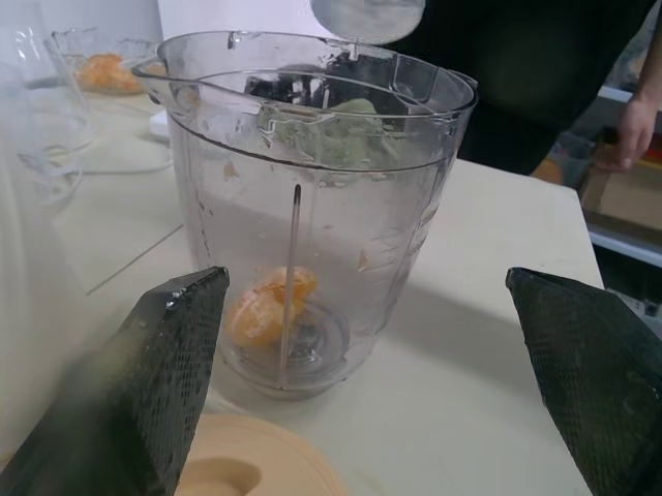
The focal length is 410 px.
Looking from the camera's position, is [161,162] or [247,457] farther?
[161,162]

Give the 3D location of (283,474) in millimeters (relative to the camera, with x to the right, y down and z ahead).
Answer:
(-21, 103, 185)

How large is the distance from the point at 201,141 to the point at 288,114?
0.037m

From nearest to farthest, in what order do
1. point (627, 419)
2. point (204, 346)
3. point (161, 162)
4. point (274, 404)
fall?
1. point (627, 419)
2. point (204, 346)
3. point (274, 404)
4. point (161, 162)

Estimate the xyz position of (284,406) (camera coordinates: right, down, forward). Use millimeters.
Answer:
(-26, 92, 237)

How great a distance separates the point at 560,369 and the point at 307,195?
92 millimetres

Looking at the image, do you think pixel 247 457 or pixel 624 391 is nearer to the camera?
pixel 624 391

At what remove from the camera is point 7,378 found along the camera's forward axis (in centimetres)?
17.9

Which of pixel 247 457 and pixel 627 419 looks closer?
pixel 627 419

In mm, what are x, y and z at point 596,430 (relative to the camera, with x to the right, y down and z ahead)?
(45, 30, 67)

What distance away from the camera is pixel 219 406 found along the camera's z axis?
232mm

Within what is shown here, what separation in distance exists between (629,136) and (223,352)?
2.799 ft

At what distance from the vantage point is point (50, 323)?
0.641ft

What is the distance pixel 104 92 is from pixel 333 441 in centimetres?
59.7

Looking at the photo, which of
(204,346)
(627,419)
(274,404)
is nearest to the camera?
(627,419)

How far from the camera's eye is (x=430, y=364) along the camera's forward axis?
275 millimetres

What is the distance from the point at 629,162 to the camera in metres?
0.770

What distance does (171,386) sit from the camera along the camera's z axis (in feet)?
0.214

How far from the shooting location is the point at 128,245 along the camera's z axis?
337mm

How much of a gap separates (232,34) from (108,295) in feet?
0.663

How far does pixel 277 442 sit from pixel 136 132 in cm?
46.1

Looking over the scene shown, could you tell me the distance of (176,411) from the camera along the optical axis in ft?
0.222

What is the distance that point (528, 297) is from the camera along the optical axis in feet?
0.293
